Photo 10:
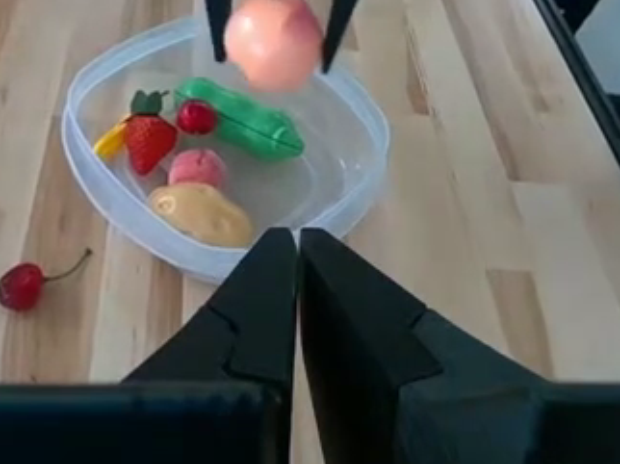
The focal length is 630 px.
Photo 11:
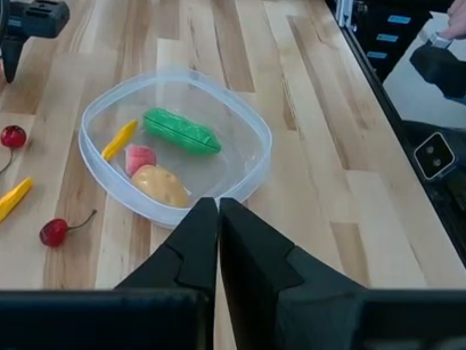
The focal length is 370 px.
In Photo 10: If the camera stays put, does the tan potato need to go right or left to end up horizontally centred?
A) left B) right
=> B)
